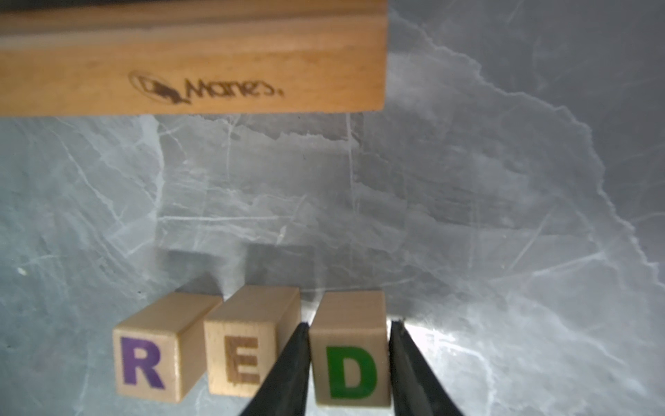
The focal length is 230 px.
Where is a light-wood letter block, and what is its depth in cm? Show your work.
Location: (347, 331)
Opposite edges: (311, 351), (387, 347)
Span in the image = √((387 − 311)² + (351 − 347)²) = 76 px
Real span ≈ 2.8 cm
Depth = focal length × real span ÷ span in the image = 230 × 2.8 ÷ 76 = 8.5 cm
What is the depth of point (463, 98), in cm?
10.0
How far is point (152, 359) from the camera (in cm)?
9.5
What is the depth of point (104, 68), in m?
0.056
